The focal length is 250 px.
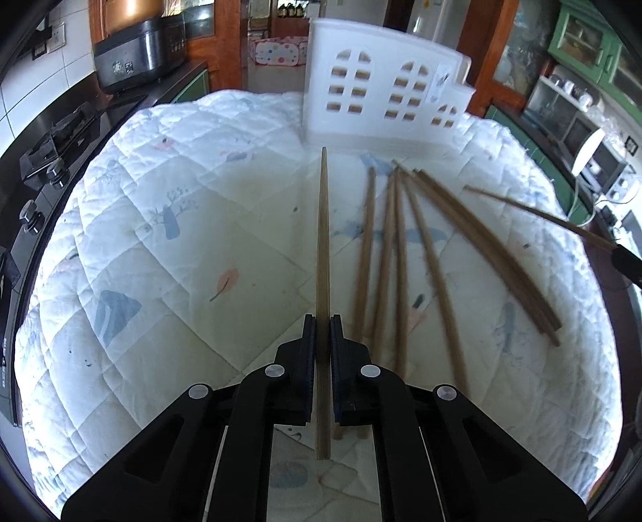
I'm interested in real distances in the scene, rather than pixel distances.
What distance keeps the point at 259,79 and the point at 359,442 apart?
3339 mm

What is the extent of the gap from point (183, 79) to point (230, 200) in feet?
2.10

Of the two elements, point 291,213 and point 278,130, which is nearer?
point 291,213

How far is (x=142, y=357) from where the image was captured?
0.12 m

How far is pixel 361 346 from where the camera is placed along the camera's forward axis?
95mm

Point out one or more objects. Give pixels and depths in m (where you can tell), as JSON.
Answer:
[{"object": "wooden chopstick", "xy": [323, 241], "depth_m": 0.173}, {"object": "white quilted table cover", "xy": [181, 241], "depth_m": 0.173}, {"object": "white utensil caddy", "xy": [381, 109], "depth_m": 0.214}, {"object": "black cooker", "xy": [137, 60]}, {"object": "stove", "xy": [52, 141]}]

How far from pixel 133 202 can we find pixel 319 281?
203mm

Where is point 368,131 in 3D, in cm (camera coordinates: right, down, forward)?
(4.9, -13.7, 23.7)

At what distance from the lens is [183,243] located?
0.17m

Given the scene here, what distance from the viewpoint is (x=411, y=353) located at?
14.7cm

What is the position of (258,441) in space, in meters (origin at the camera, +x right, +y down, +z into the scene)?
(-0.016, 0.044, 0.046)

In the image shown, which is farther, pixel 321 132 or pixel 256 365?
pixel 321 132

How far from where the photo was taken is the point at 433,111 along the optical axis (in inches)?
8.65

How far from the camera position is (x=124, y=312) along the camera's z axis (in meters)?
0.13

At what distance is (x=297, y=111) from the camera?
30.2 centimetres

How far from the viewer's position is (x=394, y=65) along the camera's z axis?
17.1 centimetres

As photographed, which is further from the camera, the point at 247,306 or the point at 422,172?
the point at 422,172

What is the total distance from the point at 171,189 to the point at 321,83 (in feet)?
0.57
